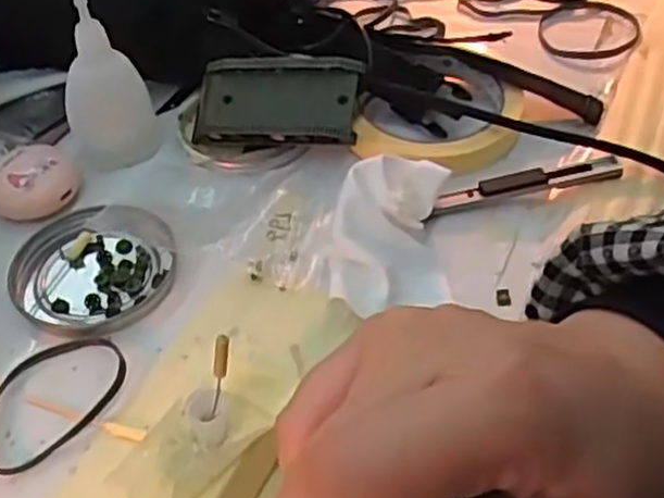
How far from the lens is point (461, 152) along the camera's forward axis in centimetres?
40.8

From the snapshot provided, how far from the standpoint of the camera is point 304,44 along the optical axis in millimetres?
446

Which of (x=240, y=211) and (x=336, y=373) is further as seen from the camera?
(x=240, y=211)

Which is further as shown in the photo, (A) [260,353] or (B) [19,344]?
(B) [19,344]

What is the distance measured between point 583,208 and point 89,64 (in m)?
0.259

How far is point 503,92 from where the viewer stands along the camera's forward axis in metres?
0.436

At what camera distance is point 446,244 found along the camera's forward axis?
376 mm

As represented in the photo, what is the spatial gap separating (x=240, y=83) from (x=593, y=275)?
0.235m

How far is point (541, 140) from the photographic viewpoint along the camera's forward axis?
41.4 centimetres

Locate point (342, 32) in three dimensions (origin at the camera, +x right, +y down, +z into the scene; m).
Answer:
(0.006, -0.121, 0.440)

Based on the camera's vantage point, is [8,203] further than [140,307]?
Yes

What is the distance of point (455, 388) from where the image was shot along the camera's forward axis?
164mm

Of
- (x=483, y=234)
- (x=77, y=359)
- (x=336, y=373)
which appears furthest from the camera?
(x=483, y=234)

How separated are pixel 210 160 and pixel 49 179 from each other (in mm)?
86

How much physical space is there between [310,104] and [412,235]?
0.094 meters

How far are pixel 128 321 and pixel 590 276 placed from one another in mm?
198

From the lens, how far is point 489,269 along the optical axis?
0.369 metres

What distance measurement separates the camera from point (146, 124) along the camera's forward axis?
16.88 inches

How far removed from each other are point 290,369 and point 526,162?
7.68 inches

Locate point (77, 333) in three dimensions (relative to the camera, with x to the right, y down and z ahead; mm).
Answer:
(-115, 38, 348)

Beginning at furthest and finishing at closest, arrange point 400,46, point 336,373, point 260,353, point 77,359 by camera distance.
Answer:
1. point 400,46
2. point 77,359
3. point 260,353
4. point 336,373

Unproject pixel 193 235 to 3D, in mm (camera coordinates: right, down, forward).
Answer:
(-67, -7, 379)

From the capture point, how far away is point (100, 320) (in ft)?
1.153
